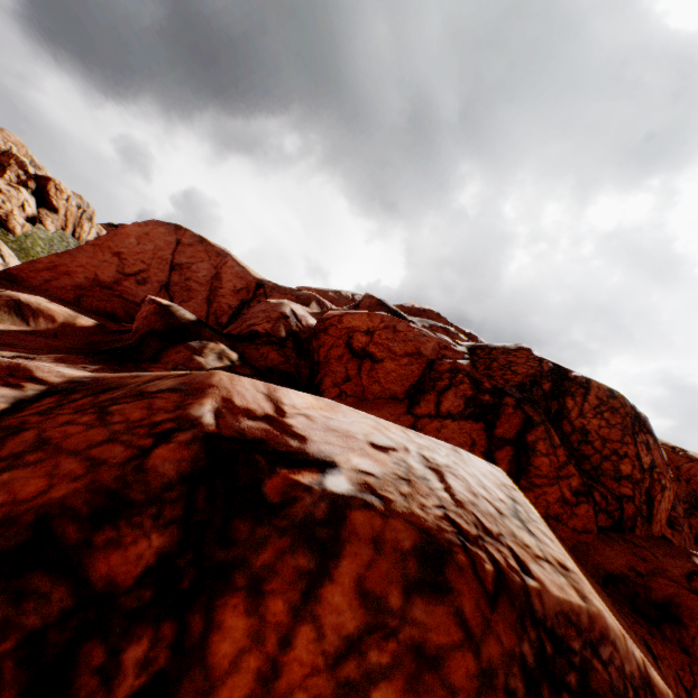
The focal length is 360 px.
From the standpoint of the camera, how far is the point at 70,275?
2440 centimetres

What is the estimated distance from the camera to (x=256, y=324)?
18402mm

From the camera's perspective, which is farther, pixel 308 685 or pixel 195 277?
pixel 195 277

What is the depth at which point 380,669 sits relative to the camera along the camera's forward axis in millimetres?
3219

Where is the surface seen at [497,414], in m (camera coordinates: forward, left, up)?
(13.41, -5.56, -2.46)

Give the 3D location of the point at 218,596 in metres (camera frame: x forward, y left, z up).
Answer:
(3.50, 1.26, -2.40)

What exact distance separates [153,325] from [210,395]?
1205 centimetres

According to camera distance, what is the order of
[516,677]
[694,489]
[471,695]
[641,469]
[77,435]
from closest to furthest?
1. [471,695]
2. [516,677]
3. [77,435]
4. [641,469]
5. [694,489]

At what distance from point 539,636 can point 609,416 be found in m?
14.1

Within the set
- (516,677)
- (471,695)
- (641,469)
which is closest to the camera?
(471,695)

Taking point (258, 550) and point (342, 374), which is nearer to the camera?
point (258, 550)

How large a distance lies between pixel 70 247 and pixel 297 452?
5938cm

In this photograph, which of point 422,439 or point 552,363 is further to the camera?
point 552,363

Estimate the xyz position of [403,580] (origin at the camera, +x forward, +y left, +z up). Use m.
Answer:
(3.58, -0.54, -2.30)

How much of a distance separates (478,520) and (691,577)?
12.2 m

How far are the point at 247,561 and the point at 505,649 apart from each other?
264cm

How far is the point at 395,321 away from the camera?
15696 mm

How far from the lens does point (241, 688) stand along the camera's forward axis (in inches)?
124

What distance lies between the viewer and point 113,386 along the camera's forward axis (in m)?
5.55

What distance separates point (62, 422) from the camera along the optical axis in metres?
4.42

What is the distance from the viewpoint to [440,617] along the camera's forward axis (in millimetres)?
3418

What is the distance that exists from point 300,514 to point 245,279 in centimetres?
2403

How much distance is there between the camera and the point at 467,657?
10.7ft
